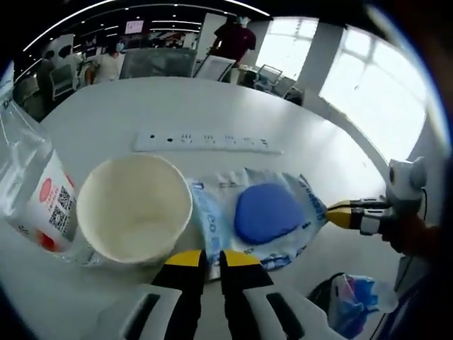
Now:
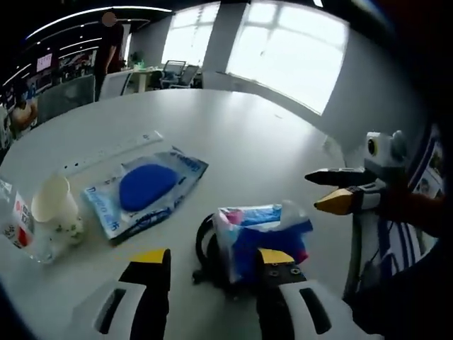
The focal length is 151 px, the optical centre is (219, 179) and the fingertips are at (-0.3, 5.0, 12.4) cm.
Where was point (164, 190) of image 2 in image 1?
[289, 229]
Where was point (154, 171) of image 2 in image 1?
[283, 197]
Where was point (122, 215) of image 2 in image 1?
[233, 245]
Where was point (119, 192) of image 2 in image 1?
[236, 208]
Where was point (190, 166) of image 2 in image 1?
[316, 210]
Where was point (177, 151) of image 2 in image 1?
[305, 182]
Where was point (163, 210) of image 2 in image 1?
[282, 256]
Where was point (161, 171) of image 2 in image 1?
[290, 202]
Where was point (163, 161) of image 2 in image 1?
[292, 190]
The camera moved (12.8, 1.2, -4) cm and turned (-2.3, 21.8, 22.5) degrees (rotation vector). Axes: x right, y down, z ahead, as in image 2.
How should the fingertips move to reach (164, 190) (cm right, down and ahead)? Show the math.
In image 1: (289, 229)
Lens distortion: too large to triangulate
Depth ≈ 23.3 cm
Right of the camera ≈ -8.9 cm
Down from the camera ≈ 1.8 cm
From the fingertips = (right, down, depth) - fingertips = (-8.9, 1.8, 23.3) - (-0.3, 5.0, 12.4) = (-8.6, -3.2, 10.9) cm
Would the fingertips close on that exact spot? no
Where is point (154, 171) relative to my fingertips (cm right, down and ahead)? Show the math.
In image 1: (283, 197)
Lens distortion: too large to triangulate
Depth ≈ 25.3 cm
Right of the camera ≈ -11.6 cm
Down from the camera ≈ -1.5 cm
From the fingertips = (right, down, depth) - fingertips = (-11.6, -1.5, 25.3) - (-0.3, 5.0, 12.4) = (-11.3, -6.5, 12.9) cm
Would the fingertips close on that exact spot? no
